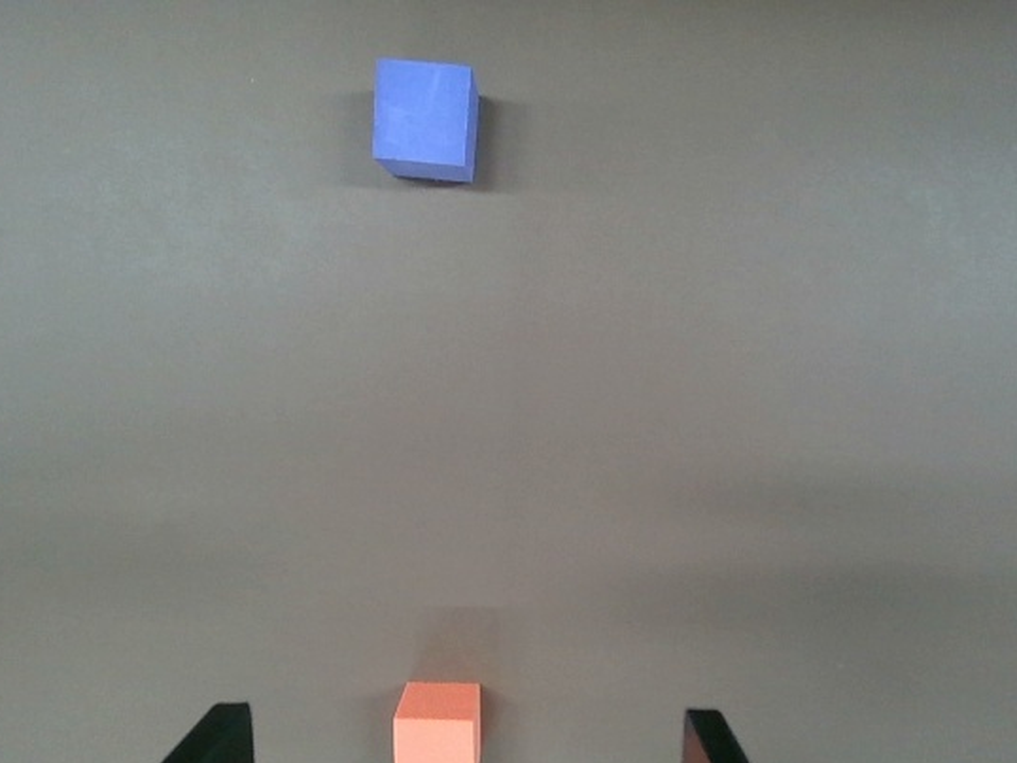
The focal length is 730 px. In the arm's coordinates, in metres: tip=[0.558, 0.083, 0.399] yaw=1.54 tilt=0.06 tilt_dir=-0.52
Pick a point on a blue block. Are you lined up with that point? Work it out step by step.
Blue block: pixel (428, 102)
Where the gripper would land: (517, 447)
Offset right in the picture ≈ -0.051 m
Offset up in the picture ≈ 0.232 m
Picture right, in the arm's axes = (cos(yaw), sin(yaw)) = (cos(1.54), sin(1.54)) = (0.031, 1.000)
Picture up, in the arm's axes = (-sin(yaw), cos(yaw)) = (-1.000, 0.031)
Move = offset right × picture right + offset up × picture up = -0.051 × (0.031, 1.000) + 0.232 × (-1.000, 0.031) = (-0.234, -0.044) m
New position = tip + move = (0.558, 0.083) + (-0.234, -0.044) = (0.324, 0.039) m
Distance to move = √((-0.234)² + (-0.044)²) = 0.238 m
Lined up (within 0.02 m)? 0.238 ≥ 0.02, so no
